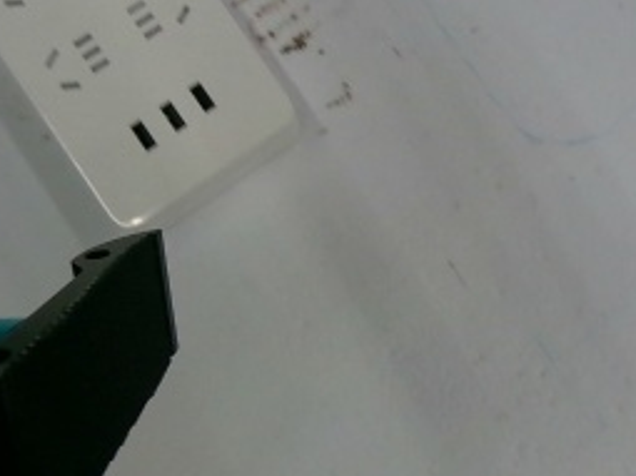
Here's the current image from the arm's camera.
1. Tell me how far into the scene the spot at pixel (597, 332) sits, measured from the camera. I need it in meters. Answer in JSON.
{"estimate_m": 0.240}
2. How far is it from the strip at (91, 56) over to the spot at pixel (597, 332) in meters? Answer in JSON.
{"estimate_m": 0.250}
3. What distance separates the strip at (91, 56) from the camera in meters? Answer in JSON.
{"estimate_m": 0.226}
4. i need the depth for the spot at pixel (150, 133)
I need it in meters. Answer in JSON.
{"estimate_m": 0.223}
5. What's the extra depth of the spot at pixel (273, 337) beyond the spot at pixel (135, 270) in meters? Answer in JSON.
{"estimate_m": 0.155}
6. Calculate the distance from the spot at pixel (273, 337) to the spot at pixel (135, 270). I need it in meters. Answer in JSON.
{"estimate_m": 0.160}
